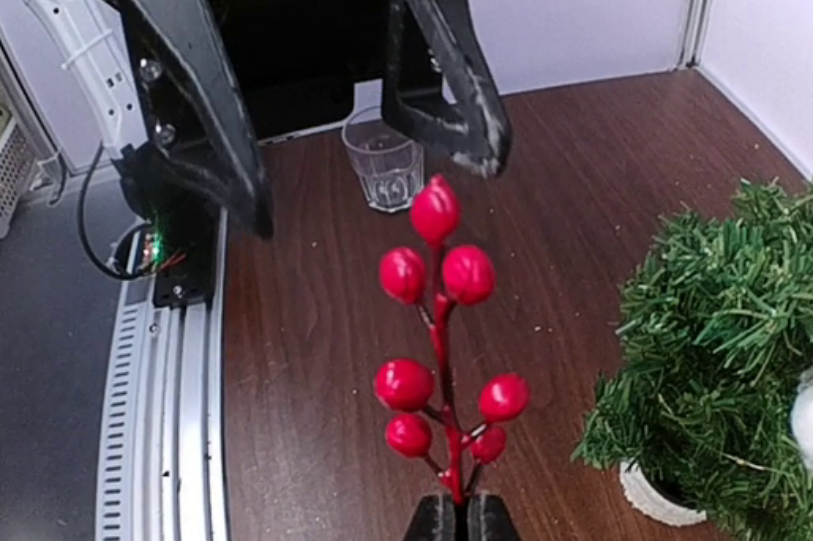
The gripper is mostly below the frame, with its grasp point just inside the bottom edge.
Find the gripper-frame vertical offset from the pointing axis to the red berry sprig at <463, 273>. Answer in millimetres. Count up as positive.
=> 42
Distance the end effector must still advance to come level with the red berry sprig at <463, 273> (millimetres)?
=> 23
